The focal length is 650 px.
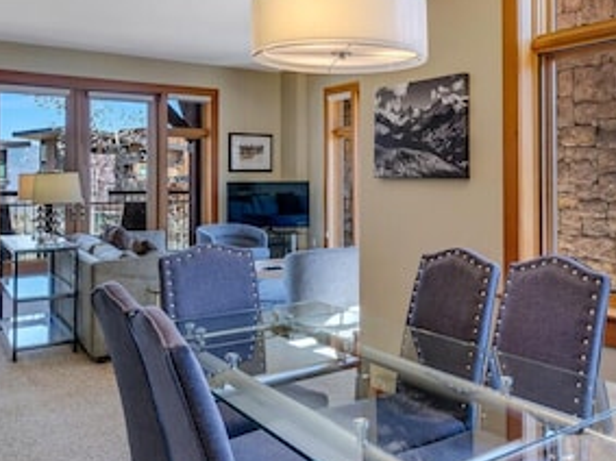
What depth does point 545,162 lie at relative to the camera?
3.01 metres

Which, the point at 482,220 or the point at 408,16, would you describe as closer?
the point at 408,16

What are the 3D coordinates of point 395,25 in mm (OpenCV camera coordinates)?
(247, -579, 1781)

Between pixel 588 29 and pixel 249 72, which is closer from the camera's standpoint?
pixel 588 29

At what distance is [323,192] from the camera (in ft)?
27.9

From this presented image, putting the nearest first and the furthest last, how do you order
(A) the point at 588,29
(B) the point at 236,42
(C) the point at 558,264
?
(C) the point at 558,264 < (A) the point at 588,29 < (B) the point at 236,42

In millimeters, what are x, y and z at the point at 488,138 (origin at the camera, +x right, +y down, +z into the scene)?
(921, -472, 3169)

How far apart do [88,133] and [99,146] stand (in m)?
0.23

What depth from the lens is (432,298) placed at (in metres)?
2.71

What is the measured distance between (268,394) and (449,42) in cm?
213

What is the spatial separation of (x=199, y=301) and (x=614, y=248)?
1892 millimetres

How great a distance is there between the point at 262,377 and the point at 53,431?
191cm

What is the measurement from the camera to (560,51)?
2846 millimetres

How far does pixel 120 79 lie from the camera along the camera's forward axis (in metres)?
8.25

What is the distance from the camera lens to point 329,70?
7.52 ft

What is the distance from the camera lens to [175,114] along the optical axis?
8.76 meters

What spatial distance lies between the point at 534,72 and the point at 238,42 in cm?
466

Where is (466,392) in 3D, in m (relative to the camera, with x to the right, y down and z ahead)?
(0.53, 0.54, 2.13)

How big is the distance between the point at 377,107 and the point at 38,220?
554 cm

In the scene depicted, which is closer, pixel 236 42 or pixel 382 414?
pixel 382 414

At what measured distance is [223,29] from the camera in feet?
21.4

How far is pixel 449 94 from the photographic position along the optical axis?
3371 millimetres

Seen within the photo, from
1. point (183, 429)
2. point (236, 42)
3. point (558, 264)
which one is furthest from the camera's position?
point (236, 42)
